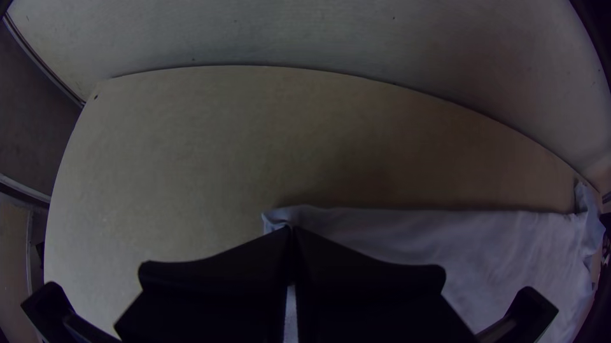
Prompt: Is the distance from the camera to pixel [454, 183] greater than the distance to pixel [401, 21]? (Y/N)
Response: Y.

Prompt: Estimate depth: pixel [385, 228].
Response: 5.1 in.

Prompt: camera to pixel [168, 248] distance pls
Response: 4.7 in.

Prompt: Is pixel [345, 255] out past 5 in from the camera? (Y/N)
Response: N.

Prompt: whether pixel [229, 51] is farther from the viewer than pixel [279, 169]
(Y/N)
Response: Y.

